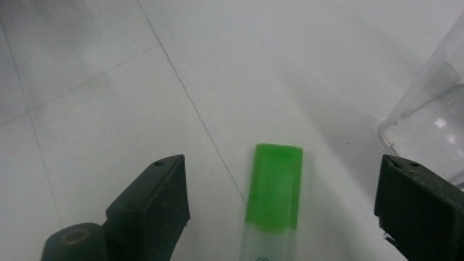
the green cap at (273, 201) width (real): 2.3 centimeters
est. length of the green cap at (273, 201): 4.0 centimeters
